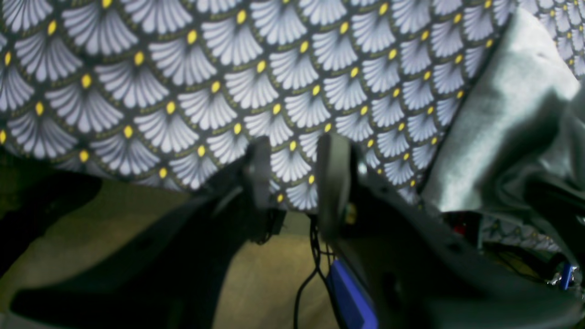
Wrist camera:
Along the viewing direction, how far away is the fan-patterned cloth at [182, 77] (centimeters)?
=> roughly 13.4 centimeters
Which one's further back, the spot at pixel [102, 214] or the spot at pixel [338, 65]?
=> the spot at pixel [102, 214]
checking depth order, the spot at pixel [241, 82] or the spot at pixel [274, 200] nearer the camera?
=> the spot at pixel [241, 82]
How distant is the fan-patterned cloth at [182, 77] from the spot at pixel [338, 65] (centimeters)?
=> roughly 9.2 centimeters
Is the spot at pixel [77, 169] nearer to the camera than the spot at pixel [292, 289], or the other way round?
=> the spot at pixel [77, 169]
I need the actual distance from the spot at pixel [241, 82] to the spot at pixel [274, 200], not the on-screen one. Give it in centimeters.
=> roughly 8.1 centimeters
